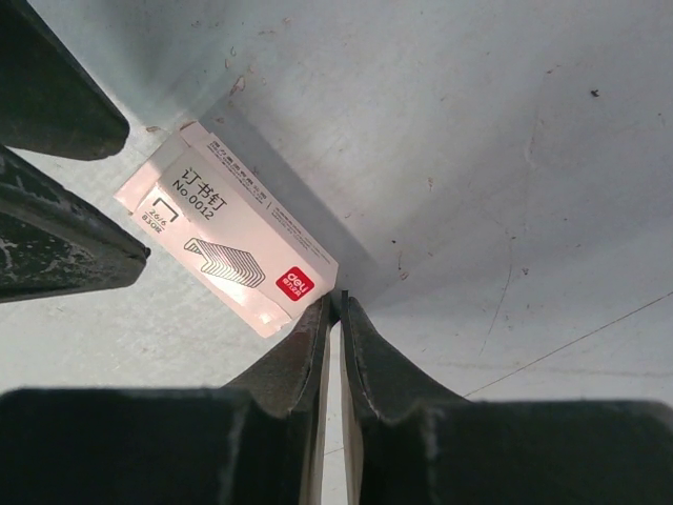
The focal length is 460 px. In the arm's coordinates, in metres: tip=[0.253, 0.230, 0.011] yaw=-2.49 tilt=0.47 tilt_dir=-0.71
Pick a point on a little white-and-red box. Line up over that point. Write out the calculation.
Little white-and-red box: at (194, 195)
Where the gripper would land: (334, 300)
Error right in the picture ≈ -0.035 m
Error up in the picture ≈ 0.041 m
Picture right, in the arm's axes = (cos(yaw), sin(yaw)) = (cos(-2.49), sin(-2.49)) = (-0.795, -0.606)
Picture up, in the arm's axes = (-sin(yaw), cos(yaw)) = (0.606, -0.795)
Move = error right × picture right + error up × picture up = -0.035 × (-0.795, -0.606) + 0.041 × (0.606, -0.795) = (0.053, -0.011) m
Goal = tip + move = (0.253, 0.230) + (0.053, -0.011) = (0.306, 0.219) m
Length of the move = √(0.053² + (-0.011)²) = 0.054 m
Lined up before moving (within 0.02 m)? 0.054 ≥ 0.02, so no
